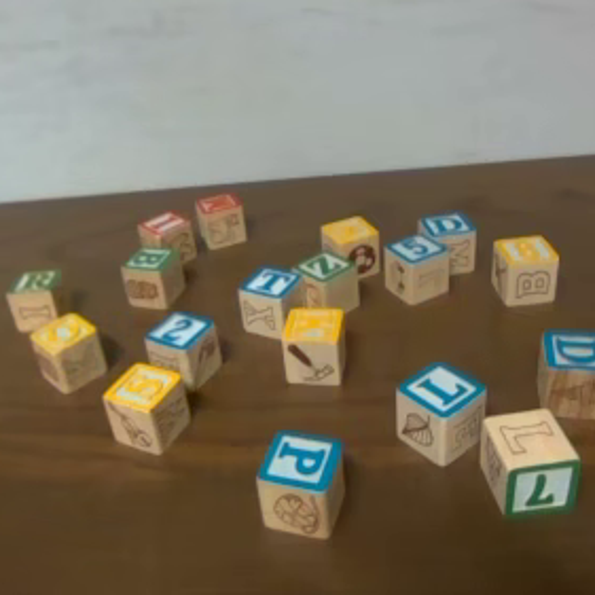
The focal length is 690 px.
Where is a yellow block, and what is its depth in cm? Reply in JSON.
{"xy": [314, 325], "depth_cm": 36.9}
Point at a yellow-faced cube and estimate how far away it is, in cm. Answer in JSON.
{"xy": [145, 399], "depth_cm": 33.5}
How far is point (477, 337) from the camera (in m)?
0.397
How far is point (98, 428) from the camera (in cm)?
36.7
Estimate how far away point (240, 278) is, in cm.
48.5
